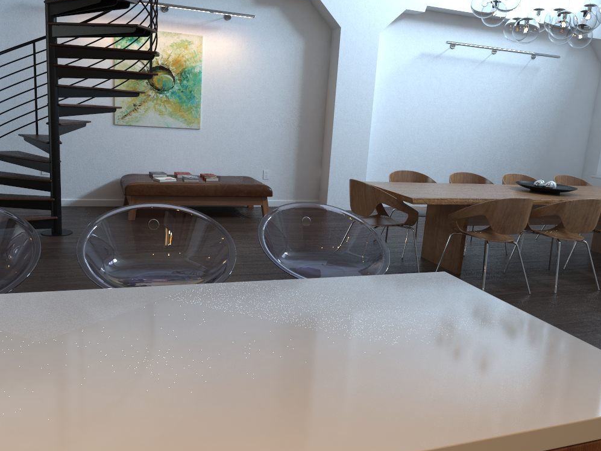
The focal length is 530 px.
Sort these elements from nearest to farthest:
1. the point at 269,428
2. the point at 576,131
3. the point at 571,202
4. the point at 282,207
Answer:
the point at 269,428, the point at 282,207, the point at 571,202, the point at 576,131

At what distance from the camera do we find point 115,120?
6807 millimetres

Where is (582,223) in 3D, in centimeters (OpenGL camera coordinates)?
(244, 2, -464)

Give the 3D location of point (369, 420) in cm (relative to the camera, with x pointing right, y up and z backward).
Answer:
(12, -35, -97)

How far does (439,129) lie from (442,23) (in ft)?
5.24

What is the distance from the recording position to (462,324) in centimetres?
146

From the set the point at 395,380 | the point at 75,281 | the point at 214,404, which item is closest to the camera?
the point at 214,404

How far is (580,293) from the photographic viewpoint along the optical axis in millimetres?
4683

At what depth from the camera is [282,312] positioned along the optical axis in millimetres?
1452

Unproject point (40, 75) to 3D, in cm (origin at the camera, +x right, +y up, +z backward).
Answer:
(-291, 168, -595)

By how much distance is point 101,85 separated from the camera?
6.67 meters

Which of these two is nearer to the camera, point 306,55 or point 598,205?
point 598,205

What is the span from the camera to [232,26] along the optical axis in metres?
7.08

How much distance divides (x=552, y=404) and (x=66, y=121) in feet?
18.7

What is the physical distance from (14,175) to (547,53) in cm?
824

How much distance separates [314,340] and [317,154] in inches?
266

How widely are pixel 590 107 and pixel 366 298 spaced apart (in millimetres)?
9658

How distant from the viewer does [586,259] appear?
5.95 metres

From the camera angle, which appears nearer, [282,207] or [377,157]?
[282,207]

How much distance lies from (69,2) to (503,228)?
4238mm

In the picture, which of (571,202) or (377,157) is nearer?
(571,202)

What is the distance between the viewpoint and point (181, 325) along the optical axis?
1.32 m

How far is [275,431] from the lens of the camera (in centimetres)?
91
